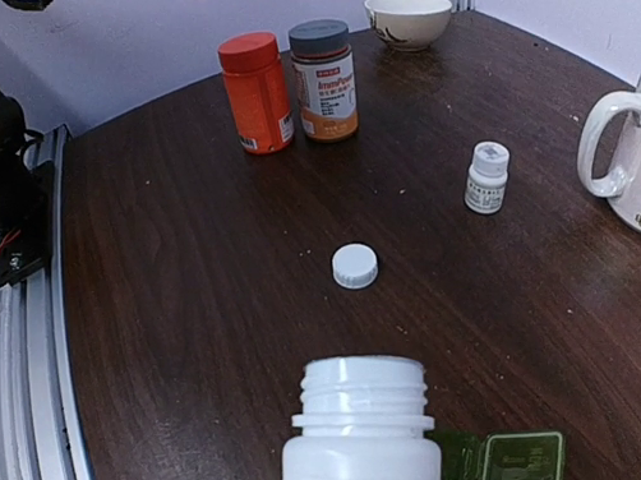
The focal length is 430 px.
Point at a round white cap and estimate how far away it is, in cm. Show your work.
Location: (355, 259)
Edges: (332, 266), (377, 266)
Size in the image = 377 - 332 = 45 px
True size ≈ 2.9 cm
Distance from the camera = focal length * true size / size in the image = 430 * 2.9 / 45 = 27.7 cm
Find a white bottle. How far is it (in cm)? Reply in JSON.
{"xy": [360, 471], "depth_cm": 7.0}
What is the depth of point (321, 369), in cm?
8.3
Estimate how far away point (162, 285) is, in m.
0.30
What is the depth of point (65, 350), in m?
0.27
